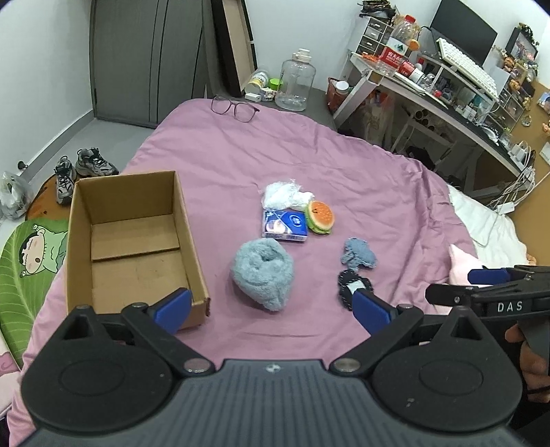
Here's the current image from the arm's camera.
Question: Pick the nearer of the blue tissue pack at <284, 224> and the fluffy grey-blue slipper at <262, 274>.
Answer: fluffy grey-blue slipper

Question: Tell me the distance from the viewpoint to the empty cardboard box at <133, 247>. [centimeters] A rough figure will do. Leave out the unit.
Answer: 34

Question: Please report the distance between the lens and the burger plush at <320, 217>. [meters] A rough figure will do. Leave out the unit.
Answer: 0.44

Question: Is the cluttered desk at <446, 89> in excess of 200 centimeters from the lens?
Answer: No.

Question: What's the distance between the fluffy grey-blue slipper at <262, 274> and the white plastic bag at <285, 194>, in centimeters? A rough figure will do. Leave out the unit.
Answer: 19

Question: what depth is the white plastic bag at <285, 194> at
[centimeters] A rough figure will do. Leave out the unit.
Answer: 46

